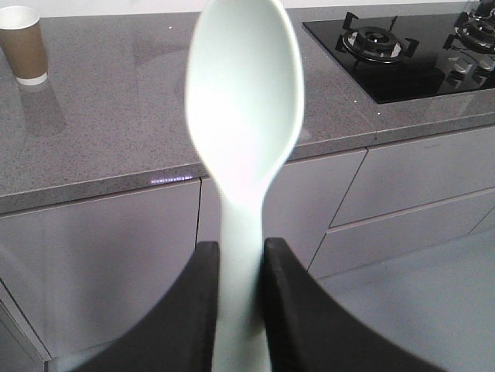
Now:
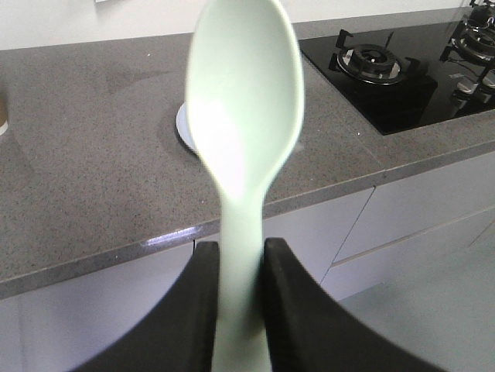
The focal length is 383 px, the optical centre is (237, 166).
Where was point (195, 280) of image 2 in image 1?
on the gripper
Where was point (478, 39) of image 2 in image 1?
[480, 28]
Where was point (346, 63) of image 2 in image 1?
[352, 43]
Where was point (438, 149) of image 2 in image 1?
[428, 118]
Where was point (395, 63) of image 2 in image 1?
[396, 44]
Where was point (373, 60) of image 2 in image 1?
[375, 41]
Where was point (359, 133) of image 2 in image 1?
[355, 101]
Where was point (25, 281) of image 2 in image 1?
[58, 194]
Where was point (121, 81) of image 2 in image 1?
[145, 47]
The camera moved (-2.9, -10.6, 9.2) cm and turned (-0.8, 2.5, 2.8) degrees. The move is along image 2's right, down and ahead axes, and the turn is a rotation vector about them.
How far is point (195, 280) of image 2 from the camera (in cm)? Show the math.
In image 1: it moves with the camera, so can't triangulate
Depth by eye ≈ 9.2 cm
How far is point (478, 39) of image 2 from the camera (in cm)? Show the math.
In image 1: (480, 28)
Lens distortion: small
Without the rotation = (480, 28) rotated by (0.8, -2.5, -2.8) degrees = (451, 14)
Parallax in x = 451 − 478 = -27 px
Pixels from centre = 451 − 237 = 214 px
Depth = (focal length × move right − pixels from centre × move ahead) ÷ parallax = (383 × (-2.9) − 214 × 9.2) ÷ (-27) = (-1110.7 − 1968.8) ÷ (-27) = -3079.5 ÷ (-27) = 114.1 cm
